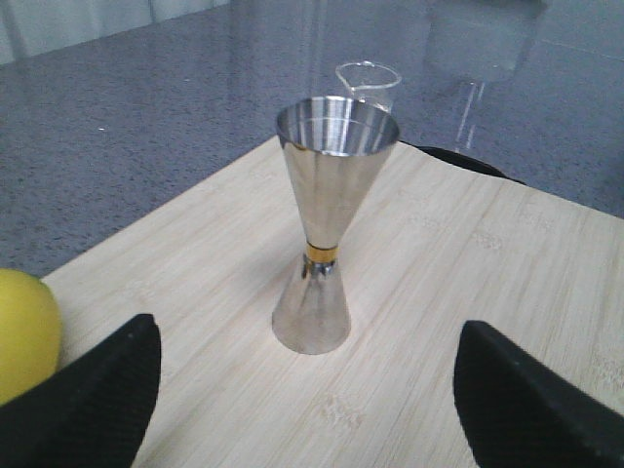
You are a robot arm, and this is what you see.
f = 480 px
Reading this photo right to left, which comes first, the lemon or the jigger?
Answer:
the jigger
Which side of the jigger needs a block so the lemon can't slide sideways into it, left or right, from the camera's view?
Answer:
left
